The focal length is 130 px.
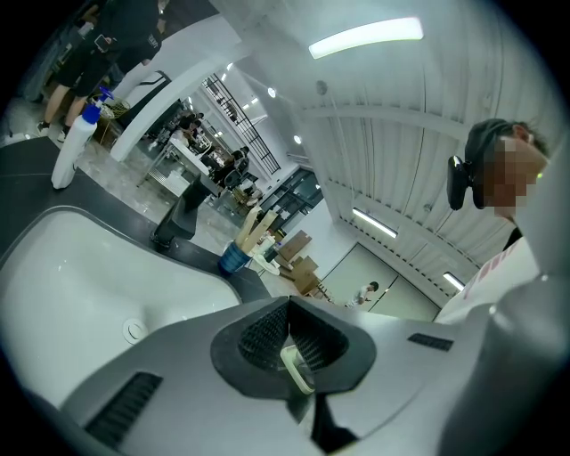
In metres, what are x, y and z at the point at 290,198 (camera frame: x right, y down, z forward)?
(0.208, -1.657, 6.684)

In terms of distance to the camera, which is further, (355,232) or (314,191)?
(314,191)

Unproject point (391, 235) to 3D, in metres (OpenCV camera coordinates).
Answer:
(2.216, 0.100, 2.428)

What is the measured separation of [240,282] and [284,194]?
6860 millimetres

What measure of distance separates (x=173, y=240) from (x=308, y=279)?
4.18m

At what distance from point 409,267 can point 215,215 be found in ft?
17.39

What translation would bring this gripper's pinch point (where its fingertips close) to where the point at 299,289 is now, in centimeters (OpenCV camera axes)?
(39.1, 176.4, 381.1)

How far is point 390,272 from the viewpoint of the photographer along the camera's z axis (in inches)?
138.68

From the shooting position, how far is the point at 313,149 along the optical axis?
2709mm

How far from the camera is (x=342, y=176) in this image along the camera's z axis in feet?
9.79

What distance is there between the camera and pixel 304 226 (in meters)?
5.51

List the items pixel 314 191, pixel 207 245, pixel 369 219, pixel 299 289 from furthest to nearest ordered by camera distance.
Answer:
1. pixel 314 191
2. pixel 299 289
3. pixel 369 219
4. pixel 207 245

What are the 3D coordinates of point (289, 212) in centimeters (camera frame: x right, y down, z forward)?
(11.1, -88.1, 636.8)

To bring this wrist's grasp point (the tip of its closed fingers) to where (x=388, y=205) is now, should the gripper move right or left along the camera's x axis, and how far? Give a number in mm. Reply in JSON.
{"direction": "right", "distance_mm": 2109}

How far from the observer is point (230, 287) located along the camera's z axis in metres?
0.35

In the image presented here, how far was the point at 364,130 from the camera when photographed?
1.58 m

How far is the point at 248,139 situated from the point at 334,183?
17.988 ft

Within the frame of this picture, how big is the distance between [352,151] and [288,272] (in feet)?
12.43

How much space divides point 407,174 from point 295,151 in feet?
19.74

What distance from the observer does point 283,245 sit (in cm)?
524.1

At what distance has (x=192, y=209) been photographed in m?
0.23

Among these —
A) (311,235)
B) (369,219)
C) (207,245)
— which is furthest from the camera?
(311,235)

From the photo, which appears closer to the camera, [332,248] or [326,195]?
[326,195]

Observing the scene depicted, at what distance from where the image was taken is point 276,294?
8.270ft

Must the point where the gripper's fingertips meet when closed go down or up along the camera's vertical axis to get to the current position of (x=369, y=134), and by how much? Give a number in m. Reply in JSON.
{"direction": "up", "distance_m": 1.505}

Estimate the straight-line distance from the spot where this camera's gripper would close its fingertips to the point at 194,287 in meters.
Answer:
0.26

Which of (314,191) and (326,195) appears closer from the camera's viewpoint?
(326,195)
